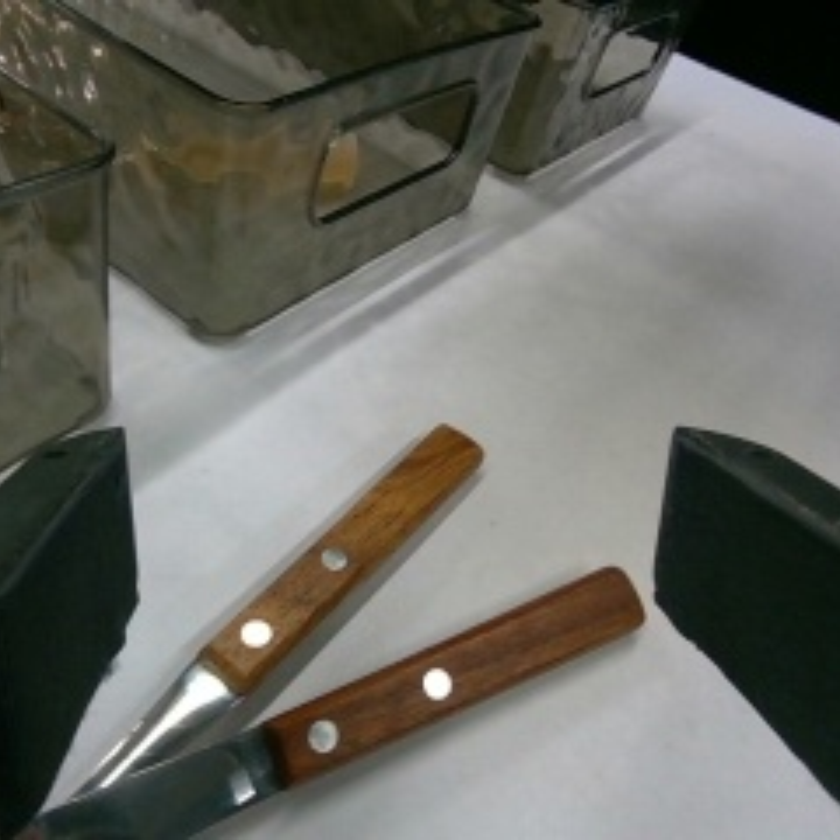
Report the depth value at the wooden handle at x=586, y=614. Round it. 18 centimeters
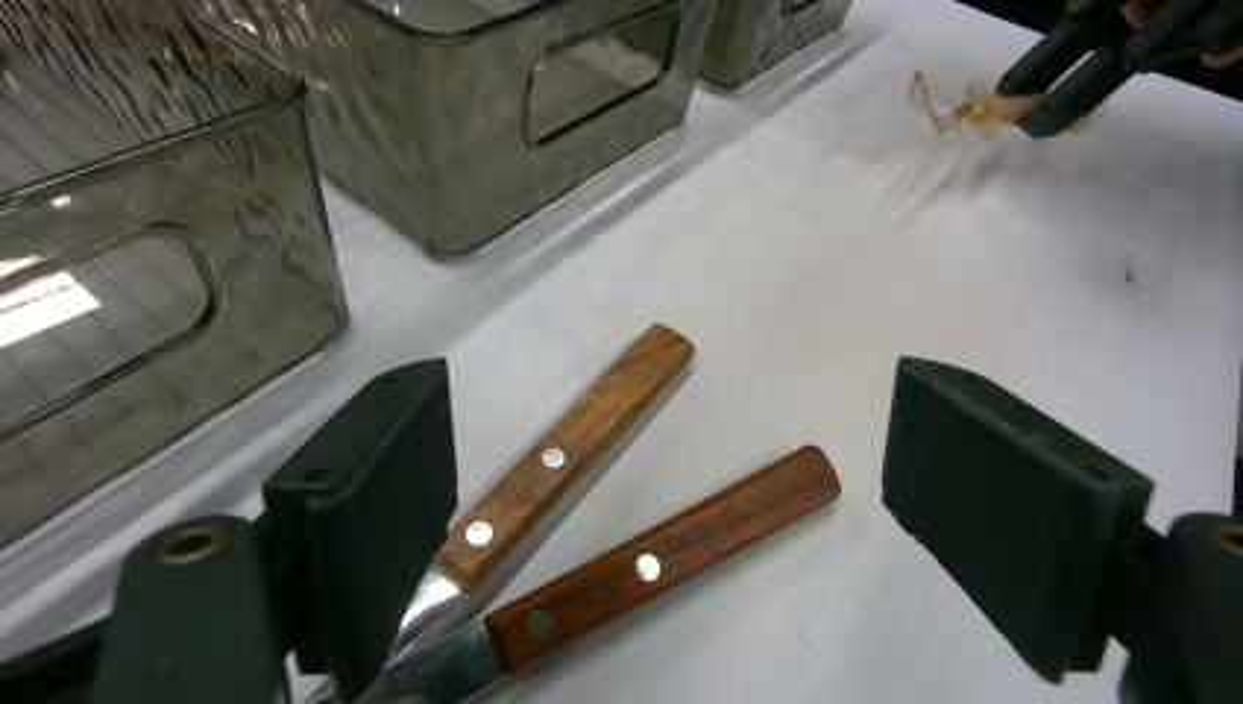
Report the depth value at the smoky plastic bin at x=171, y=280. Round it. 19 centimeters
